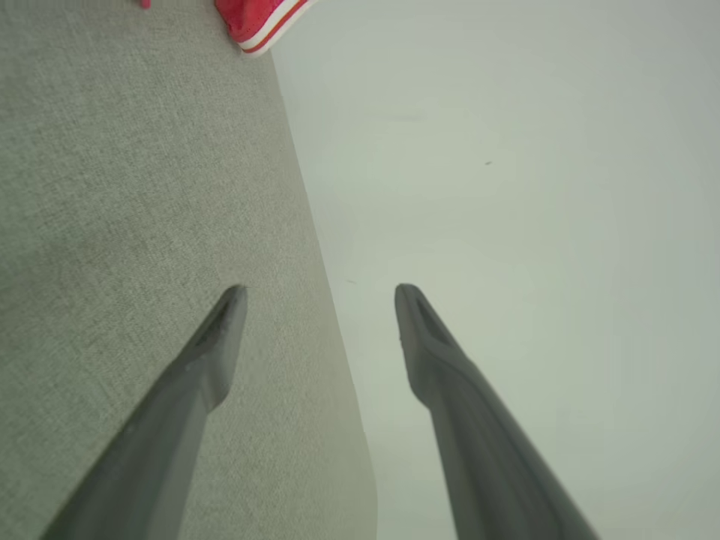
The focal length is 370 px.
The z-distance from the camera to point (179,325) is 0.17 meters.
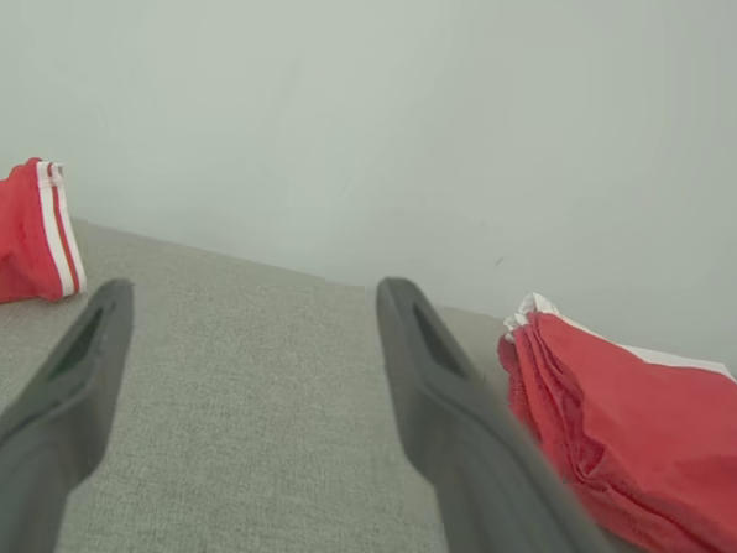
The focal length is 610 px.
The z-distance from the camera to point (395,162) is 0.64 meters.
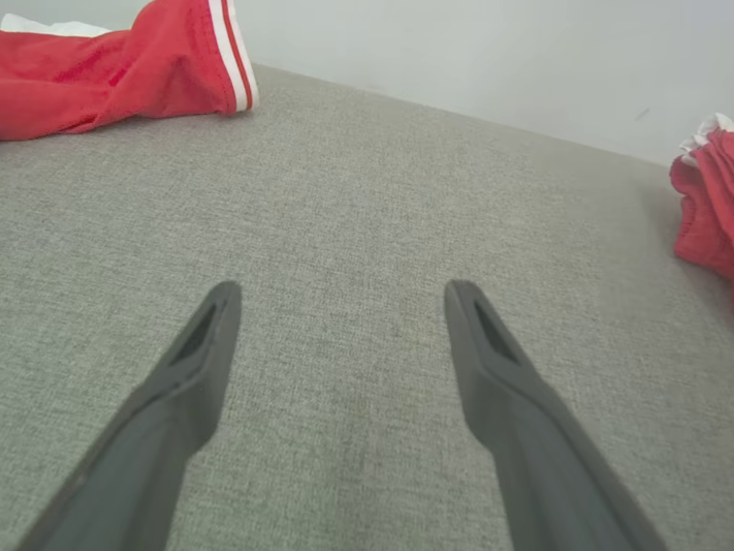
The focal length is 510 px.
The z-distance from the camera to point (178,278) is 0.20 meters.
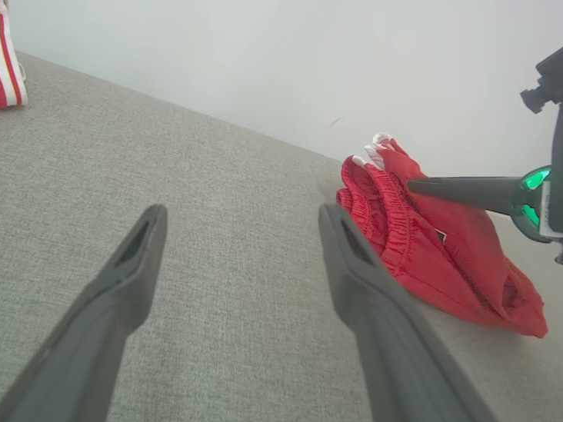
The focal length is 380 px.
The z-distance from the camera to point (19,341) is 0.16 meters.
